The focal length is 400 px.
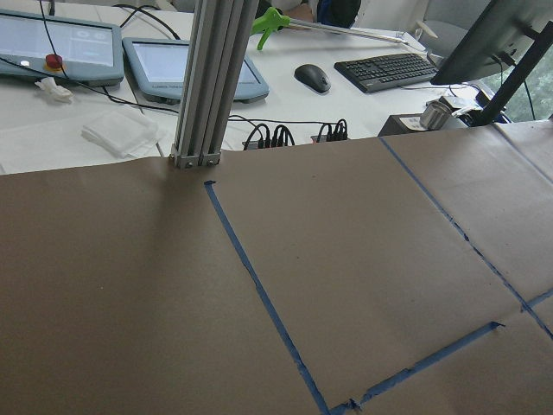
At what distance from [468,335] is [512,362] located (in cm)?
6.7

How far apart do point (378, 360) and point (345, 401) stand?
0.238 ft

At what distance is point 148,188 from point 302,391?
0.324 meters

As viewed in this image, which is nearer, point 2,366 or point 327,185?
point 2,366

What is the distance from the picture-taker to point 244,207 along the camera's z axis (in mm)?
580

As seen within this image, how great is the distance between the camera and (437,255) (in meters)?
0.638

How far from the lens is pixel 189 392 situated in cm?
39.5

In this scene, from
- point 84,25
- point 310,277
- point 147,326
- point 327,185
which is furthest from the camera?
point 84,25

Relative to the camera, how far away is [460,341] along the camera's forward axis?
0.539 meters

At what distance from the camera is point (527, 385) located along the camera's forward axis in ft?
1.715

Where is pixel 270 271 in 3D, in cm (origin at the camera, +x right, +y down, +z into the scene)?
(-0.8, 7.9, 52.0)

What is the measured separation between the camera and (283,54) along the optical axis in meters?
1.170

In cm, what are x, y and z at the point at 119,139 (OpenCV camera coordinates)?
(-28.1, -12.5, 71.9)

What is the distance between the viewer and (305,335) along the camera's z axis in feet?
1.553

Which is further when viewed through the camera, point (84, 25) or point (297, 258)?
point (84, 25)

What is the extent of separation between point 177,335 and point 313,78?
0.833m

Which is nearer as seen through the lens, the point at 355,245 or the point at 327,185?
the point at 355,245

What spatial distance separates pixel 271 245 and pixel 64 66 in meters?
0.569

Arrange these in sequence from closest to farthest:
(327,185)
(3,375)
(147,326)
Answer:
(3,375)
(147,326)
(327,185)

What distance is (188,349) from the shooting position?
1.383ft

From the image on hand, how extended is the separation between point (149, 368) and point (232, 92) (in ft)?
1.116

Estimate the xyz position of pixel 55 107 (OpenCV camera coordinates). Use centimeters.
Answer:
(-40.9, -18.9, 74.1)

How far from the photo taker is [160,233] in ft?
1.660
